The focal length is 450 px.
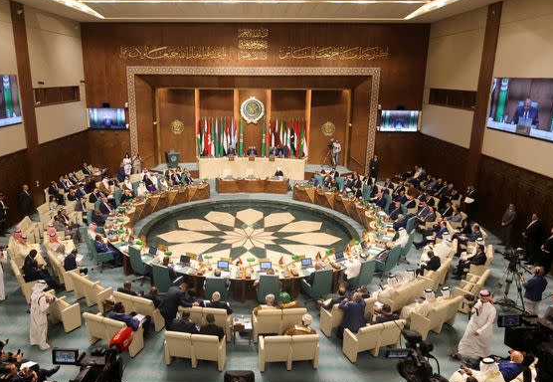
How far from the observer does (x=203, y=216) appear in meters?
15.7

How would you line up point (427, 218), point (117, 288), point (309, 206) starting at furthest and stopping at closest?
point (309, 206) > point (427, 218) > point (117, 288)

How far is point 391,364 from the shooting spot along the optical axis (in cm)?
761

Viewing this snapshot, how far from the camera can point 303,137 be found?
72.8ft

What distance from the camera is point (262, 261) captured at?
10192mm

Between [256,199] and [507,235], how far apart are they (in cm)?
843

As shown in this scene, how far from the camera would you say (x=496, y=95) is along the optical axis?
14042mm

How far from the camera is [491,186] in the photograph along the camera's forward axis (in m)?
14.3

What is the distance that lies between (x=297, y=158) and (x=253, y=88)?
3734 millimetres

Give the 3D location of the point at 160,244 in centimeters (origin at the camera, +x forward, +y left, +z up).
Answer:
(1313, 345, -158)

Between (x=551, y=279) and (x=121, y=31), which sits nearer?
(x=551, y=279)

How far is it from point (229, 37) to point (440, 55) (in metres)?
8.64

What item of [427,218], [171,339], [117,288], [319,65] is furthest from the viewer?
[319,65]

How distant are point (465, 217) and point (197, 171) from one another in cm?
1167

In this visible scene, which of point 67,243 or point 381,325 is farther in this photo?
point 67,243

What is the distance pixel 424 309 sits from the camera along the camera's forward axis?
8250 millimetres

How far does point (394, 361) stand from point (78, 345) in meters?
5.54

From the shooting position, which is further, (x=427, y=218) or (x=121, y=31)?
(x=121, y=31)

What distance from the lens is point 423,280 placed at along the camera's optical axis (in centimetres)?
935

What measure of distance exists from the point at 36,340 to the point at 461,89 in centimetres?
1531

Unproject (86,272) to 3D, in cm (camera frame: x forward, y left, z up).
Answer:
(961, 418, -178)

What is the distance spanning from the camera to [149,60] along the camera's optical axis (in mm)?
19255

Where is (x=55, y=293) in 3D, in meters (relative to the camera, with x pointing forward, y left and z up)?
(9.42, 4.78, -2.22)
